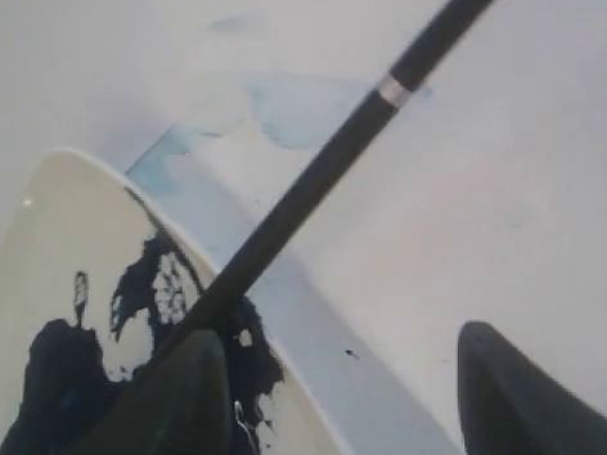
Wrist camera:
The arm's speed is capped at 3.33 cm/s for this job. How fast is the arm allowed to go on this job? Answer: Up to 3.33 cm/s
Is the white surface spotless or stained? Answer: Stained
camera distance: the surface at (485, 235) less than the brush seen at (342, 144)? Answer: yep
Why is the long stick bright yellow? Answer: The long stick is actually black, apart from a small silvery band.
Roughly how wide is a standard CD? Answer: A standard CD is about 12 centimetres across.
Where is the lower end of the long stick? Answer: In the pale, curved container
